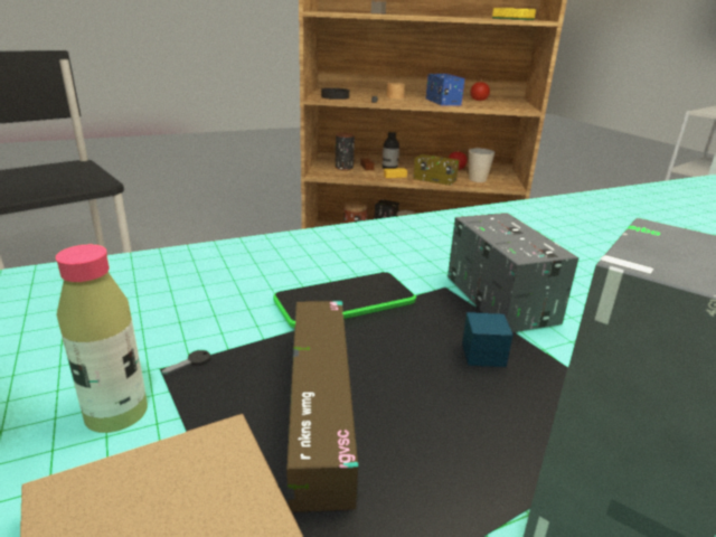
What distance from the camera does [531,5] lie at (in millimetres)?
1687

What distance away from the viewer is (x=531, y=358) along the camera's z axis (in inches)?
19.02

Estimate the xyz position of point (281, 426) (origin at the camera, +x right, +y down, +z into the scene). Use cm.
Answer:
(-5.8, 12.0, 39.3)

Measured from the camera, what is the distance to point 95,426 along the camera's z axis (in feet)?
1.248

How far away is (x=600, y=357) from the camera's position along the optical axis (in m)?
0.215

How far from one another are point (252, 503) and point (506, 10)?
1583 millimetres

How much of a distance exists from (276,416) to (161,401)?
0.313 ft

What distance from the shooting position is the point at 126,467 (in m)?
0.322

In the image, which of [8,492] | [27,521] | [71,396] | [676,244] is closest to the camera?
[676,244]

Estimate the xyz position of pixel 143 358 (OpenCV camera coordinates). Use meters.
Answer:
(-0.191, 0.080, 0.464)

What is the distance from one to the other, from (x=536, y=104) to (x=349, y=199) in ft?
2.490

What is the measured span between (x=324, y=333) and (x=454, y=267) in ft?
0.739

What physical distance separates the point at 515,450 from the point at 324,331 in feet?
0.572

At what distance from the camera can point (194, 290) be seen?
57.8 centimetres

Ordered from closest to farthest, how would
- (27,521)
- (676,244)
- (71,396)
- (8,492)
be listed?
1. (676,244)
2. (27,521)
3. (8,492)
4. (71,396)

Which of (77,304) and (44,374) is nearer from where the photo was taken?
(77,304)

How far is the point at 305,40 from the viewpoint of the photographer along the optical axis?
1.585 metres

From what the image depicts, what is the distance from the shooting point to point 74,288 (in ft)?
1.109

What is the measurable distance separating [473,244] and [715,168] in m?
0.851

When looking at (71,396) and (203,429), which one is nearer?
(203,429)

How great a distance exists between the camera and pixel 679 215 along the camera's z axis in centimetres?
86.2

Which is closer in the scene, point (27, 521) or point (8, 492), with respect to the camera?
point (27, 521)

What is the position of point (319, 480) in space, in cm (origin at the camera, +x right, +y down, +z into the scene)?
(-2.3, 12.9, 31.5)
